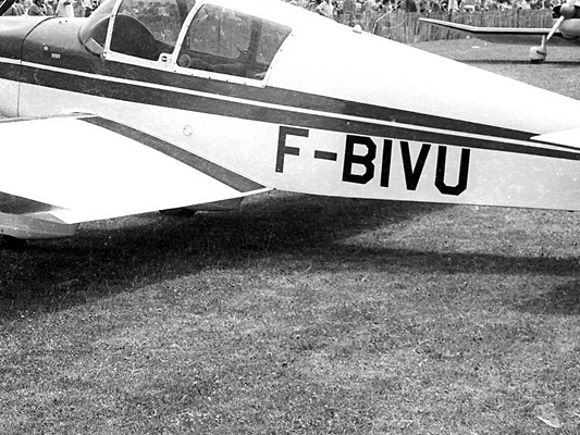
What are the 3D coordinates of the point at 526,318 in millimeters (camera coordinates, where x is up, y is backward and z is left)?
(-573, -6255, -1345)

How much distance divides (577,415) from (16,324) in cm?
315

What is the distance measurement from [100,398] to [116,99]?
11.9ft

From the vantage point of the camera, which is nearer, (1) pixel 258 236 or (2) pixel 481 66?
(1) pixel 258 236

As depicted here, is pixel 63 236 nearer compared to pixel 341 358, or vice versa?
pixel 341 358

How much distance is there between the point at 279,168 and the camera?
766cm

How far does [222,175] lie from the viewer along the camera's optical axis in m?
7.78

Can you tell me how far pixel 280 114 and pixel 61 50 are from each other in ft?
6.76

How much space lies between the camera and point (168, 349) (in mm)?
5829

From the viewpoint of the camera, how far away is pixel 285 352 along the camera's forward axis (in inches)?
227

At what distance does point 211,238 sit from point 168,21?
1669 mm

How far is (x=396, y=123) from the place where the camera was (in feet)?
23.7

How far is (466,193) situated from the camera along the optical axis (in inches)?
280

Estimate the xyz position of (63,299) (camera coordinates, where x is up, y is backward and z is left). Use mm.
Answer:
(-501, -6732, 1382)

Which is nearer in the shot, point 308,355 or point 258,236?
point 308,355

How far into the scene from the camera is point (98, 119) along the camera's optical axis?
834 cm

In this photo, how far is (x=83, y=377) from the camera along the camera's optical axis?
5421mm

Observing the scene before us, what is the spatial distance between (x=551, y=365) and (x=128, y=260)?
3336 mm

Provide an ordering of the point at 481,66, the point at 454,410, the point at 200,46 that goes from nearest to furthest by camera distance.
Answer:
the point at 454,410 → the point at 200,46 → the point at 481,66

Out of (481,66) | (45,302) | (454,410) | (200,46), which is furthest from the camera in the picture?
(481,66)

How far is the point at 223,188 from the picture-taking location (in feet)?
25.2

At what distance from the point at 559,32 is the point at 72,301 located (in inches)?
906

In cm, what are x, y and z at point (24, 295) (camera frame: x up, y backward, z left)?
(-48, -683, 165)
